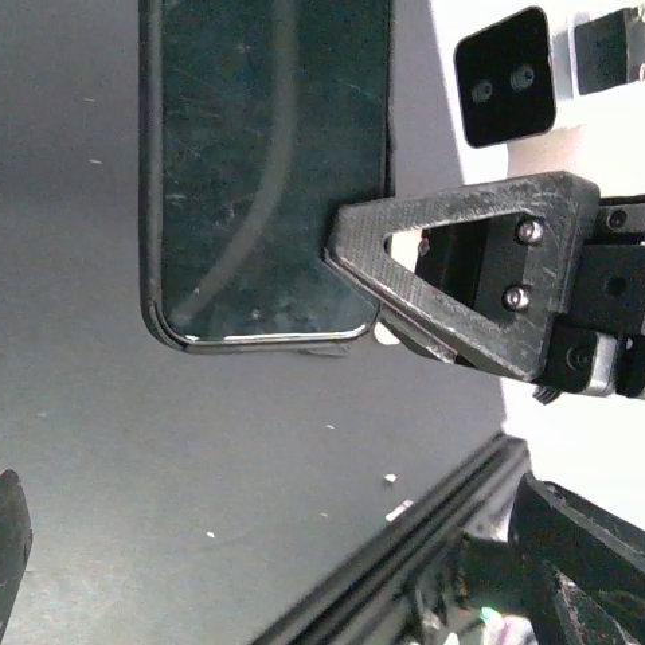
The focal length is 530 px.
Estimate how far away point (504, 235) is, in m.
0.17
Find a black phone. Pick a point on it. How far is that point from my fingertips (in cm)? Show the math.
Where the fingertips would meet: at (269, 509), depth ≈ 9.6 cm
Black phone: at (262, 93), depth ≈ 14.4 cm
Forward = object depth − fingertip depth = 14.4 − 9.6 = 4.8 cm
Right of the fingertips ≈ -0.2 cm
Down from the fingertips ≈ -9.7 cm
Distance = √(forward² + right² + down²) = √(4.8² + (-0.2)² + (-9.7)²) = 10.8 cm
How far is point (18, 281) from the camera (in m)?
0.22
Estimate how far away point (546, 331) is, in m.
0.16
